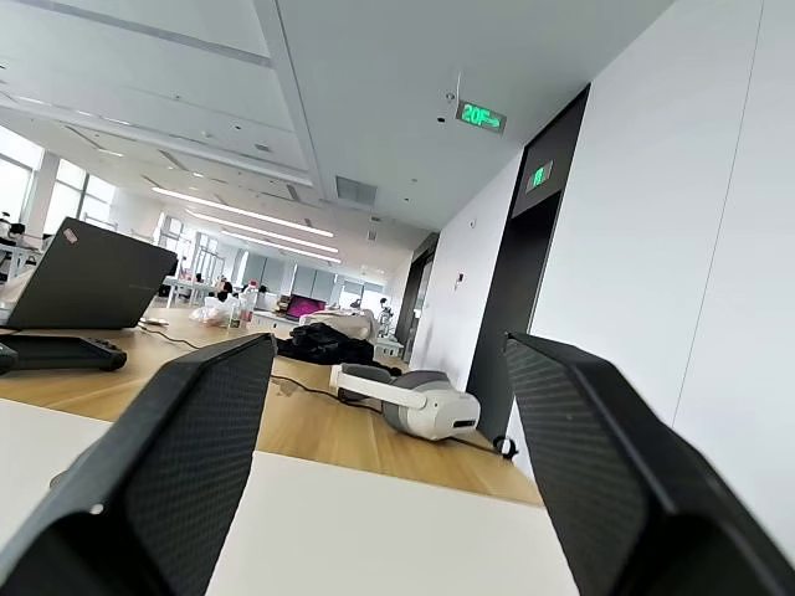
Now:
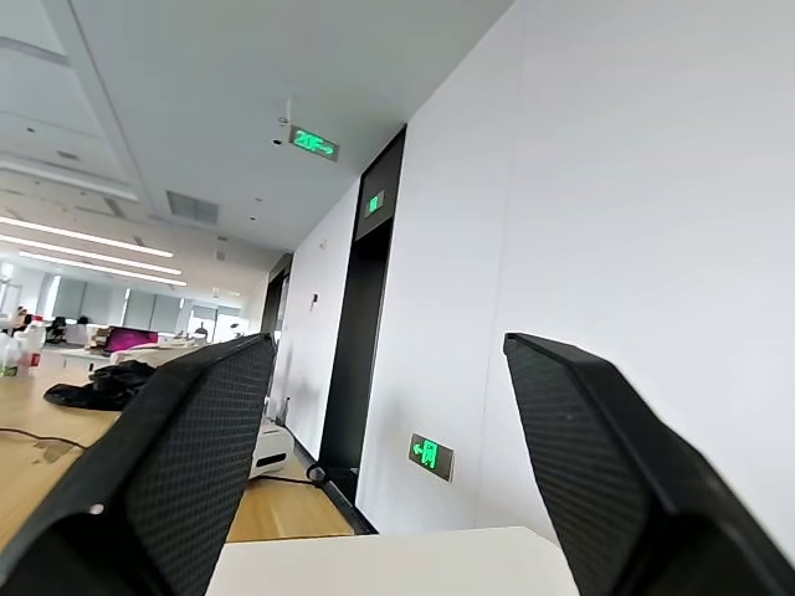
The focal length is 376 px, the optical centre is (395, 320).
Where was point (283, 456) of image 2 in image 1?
[473, 422]
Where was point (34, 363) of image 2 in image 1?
[249, 319]
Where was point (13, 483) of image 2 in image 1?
[269, 408]
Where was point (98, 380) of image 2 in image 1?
[297, 336]
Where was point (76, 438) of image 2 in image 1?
[297, 380]
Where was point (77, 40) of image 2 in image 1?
[277, 40]
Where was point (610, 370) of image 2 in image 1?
on the gripper
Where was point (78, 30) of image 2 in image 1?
[279, 31]
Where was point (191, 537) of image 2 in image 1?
on the gripper
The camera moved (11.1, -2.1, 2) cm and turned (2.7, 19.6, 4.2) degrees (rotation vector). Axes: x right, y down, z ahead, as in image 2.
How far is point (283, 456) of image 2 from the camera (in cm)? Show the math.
Match in image 1: (473, 422)
Lens distortion: small
With the camera's turn undone = (473, 422) rotated by (-2.7, -19.6, -4.2) degrees = (351, 438)
Disparity in x = 351 − 283 = 68 px
Pixels from centre = 351 − 395 = -44 px
Depth = (focal length × move right − pixels from centre × move ahead) ÷ disparity = (376 × 11.1 − (-44) × 2) ÷ 68 = (4173.6 − (-88)) ÷ 68 = 4261.6 ÷ 68 = 62.7 cm
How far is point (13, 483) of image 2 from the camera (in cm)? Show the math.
Match in image 1: (269, 408)
Lens distortion: too large to triangulate
Depth ≈ 46.0 cm
